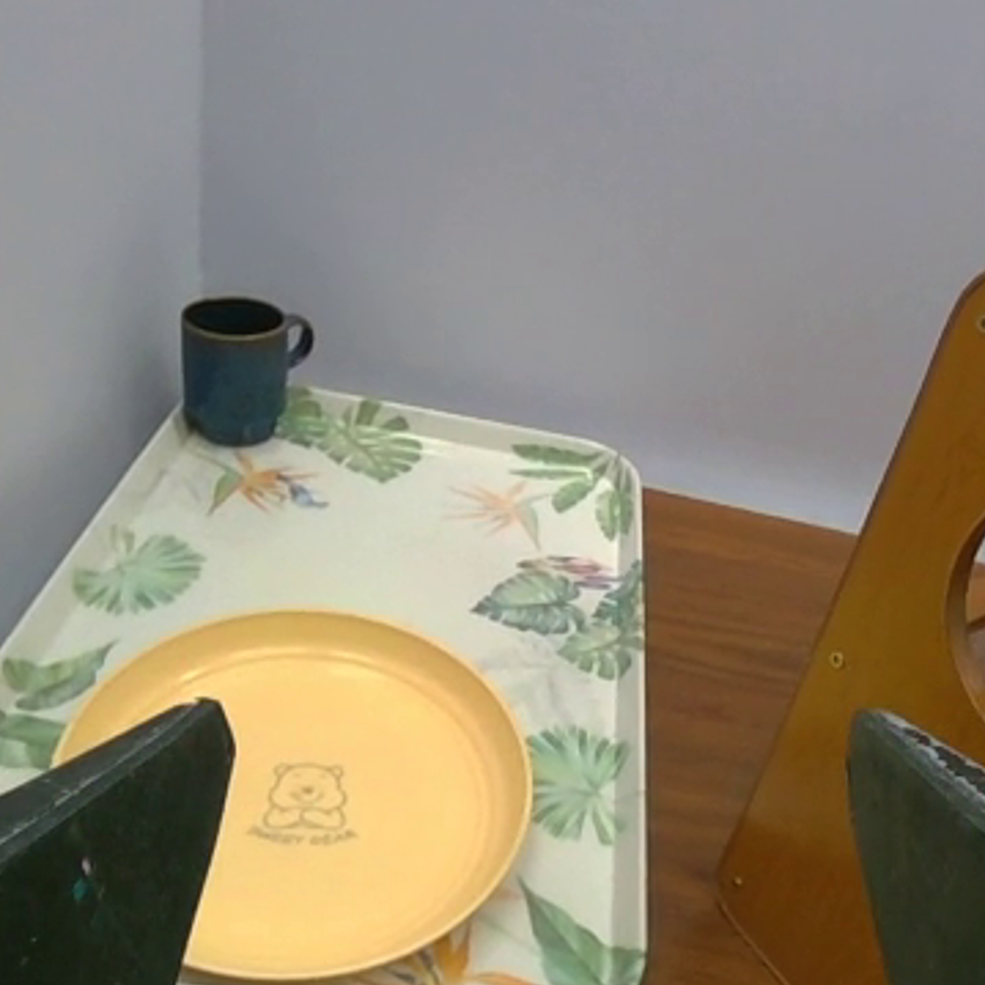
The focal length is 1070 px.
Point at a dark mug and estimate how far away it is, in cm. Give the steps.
Position in the image: (237, 355)
Edges: (248, 300), (248, 443)
Span in the image = 443 − 300 = 143 px
Actual span ≈ 9.1 cm
Distance = focal length × actual span / span in the image = 1070 × 9.1 / 143 = 68.1 cm
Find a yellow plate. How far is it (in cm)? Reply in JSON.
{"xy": [377, 808], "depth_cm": 47.1}
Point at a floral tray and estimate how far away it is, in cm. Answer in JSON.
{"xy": [487, 536], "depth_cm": 66.2}
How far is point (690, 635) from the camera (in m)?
0.632
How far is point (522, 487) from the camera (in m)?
0.714
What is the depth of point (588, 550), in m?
0.672
